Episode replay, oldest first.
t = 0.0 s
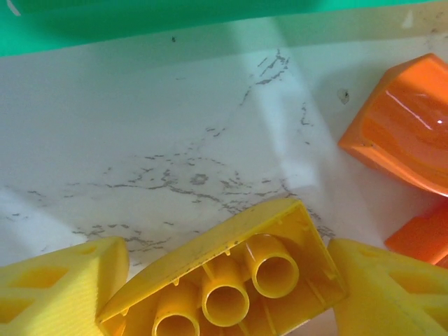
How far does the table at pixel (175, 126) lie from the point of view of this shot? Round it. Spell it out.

nine centimetres

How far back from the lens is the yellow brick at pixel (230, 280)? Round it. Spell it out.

seven centimetres

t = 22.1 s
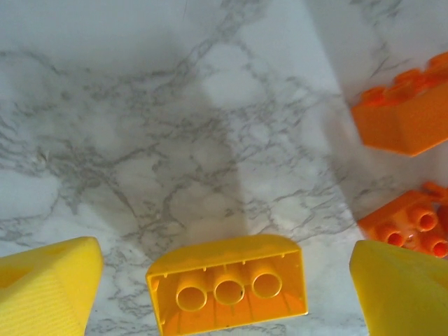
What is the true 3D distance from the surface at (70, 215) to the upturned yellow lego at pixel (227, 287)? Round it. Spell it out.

eight centimetres

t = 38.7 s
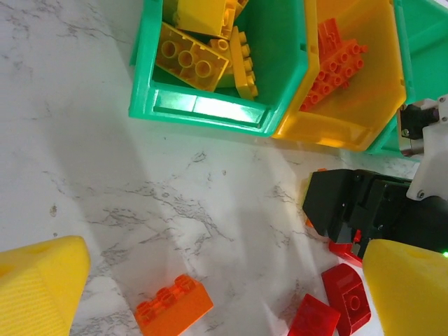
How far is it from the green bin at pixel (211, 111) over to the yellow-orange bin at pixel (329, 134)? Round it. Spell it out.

twelve centimetres

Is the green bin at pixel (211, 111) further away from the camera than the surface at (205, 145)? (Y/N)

N

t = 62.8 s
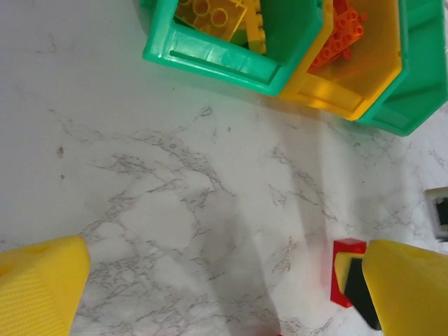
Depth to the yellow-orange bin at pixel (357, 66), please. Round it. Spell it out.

thirty centimetres

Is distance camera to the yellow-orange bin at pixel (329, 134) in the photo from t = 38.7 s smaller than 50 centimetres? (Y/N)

Y

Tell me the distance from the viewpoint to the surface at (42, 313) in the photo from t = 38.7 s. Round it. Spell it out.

seven centimetres

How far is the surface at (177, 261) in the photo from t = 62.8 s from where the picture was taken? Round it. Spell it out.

twenty-one centimetres

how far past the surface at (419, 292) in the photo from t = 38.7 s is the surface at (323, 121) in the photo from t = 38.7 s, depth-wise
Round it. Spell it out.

eighteen centimetres

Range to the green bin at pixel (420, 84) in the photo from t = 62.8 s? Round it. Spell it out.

thirty-six centimetres

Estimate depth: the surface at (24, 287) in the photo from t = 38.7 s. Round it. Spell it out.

seven centimetres

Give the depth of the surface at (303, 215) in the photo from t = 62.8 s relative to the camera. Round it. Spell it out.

twenty-nine centimetres

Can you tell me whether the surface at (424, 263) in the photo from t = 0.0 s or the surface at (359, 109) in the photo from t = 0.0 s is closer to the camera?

the surface at (424, 263) in the photo from t = 0.0 s

